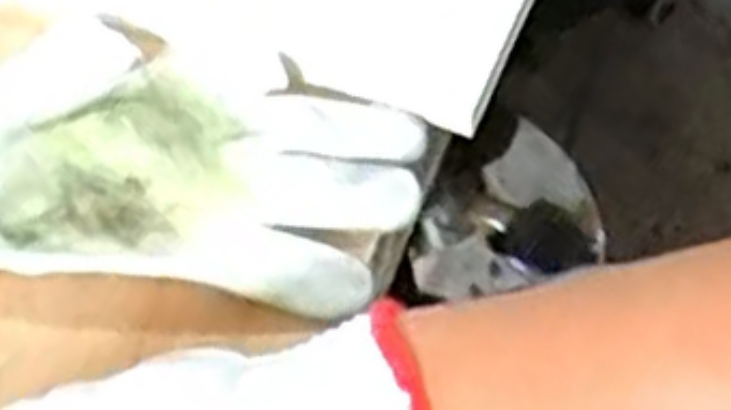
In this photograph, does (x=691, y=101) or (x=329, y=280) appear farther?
(x=691, y=101)

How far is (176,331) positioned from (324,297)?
49 millimetres

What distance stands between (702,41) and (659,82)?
2.91 inches

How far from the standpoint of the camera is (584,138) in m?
1.572

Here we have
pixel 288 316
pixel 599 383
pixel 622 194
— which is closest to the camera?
pixel 599 383

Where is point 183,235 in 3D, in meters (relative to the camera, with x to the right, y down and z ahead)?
(-0.060, 0.010, 0.471)

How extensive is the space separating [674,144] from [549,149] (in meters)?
0.145

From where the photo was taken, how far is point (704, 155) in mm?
1555

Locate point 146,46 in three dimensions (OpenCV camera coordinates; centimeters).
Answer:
(-8.2, -6.0, 53.2)

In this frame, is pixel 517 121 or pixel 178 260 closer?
pixel 178 260

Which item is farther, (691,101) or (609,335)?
(691,101)

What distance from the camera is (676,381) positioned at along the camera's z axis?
355 mm

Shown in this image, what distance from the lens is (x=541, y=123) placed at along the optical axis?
1.587 metres

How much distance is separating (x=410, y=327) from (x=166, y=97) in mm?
160

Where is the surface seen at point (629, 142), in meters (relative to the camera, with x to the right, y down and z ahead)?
(0.298, -0.070, 1.573)

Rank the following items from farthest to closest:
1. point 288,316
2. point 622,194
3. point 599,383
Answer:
point 622,194 → point 288,316 → point 599,383

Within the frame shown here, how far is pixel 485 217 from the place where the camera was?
148.0cm

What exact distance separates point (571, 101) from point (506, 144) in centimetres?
9.0

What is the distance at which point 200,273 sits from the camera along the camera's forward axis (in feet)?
1.535

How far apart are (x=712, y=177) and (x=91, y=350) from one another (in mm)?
1190

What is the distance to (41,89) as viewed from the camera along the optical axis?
513 millimetres

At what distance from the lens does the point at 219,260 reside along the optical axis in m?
0.468

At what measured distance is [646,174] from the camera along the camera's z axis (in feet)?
5.110
